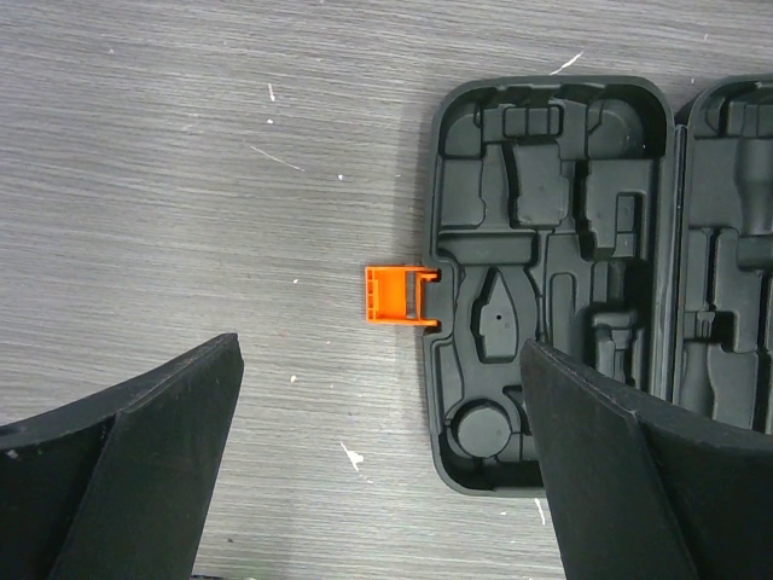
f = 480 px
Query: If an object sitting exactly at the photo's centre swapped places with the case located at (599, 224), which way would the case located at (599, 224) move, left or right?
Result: left
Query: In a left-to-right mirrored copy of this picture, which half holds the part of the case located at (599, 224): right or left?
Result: left
